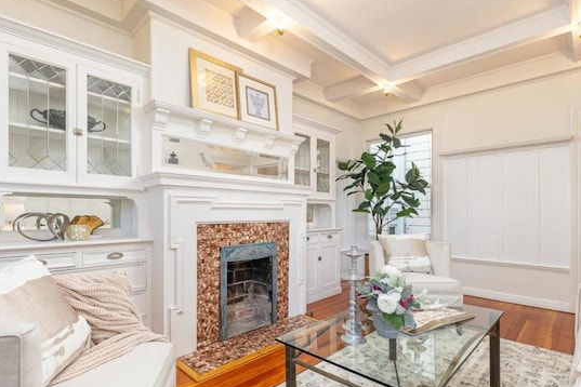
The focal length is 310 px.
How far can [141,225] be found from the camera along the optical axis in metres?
2.37

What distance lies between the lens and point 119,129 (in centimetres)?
238

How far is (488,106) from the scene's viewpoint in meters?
4.06

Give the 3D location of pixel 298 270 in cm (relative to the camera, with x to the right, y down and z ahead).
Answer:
(7, 81, 322)

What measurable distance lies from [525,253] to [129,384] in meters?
4.26

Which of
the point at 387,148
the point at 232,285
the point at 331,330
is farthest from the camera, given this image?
the point at 387,148

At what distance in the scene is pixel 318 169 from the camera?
13.7 ft

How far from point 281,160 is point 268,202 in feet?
1.87

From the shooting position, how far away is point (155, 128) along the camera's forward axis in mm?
2387

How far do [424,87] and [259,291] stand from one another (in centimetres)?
356

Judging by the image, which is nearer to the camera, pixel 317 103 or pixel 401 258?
pixel 401 258

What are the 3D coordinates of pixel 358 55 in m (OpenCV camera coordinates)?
(0.71, -1.45, 3.40)

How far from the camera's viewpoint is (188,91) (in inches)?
103

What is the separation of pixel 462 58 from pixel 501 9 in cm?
57

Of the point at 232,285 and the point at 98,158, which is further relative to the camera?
the point at 232,285

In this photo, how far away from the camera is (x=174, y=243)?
227 cm

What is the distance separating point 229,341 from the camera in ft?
8.18

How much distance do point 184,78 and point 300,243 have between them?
1915 millimetres

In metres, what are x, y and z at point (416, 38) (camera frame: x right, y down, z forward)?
(1.27, -1.57, 3.30)

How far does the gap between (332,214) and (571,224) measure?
101 inches

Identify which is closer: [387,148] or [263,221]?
[263,221]

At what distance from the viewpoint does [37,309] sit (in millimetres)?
1059

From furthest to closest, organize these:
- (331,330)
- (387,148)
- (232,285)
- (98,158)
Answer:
(387,148), (232,285), (98,158), (331,330)
